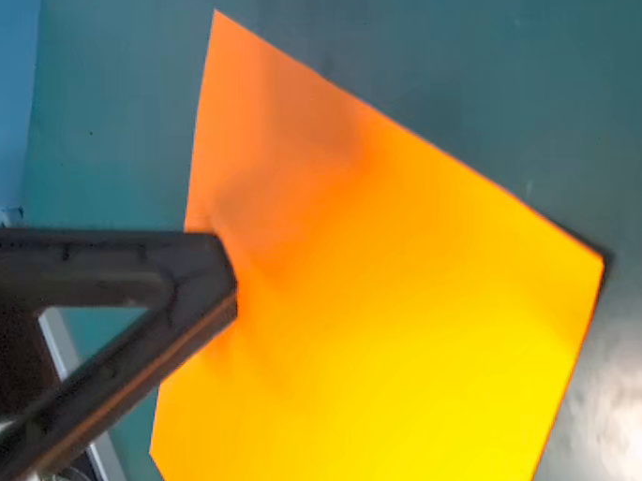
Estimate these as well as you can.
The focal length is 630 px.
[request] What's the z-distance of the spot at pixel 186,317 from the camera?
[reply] 153 mm.
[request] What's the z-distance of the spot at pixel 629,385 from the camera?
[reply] 111 mm.
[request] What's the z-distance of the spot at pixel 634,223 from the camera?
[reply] 110 mm.
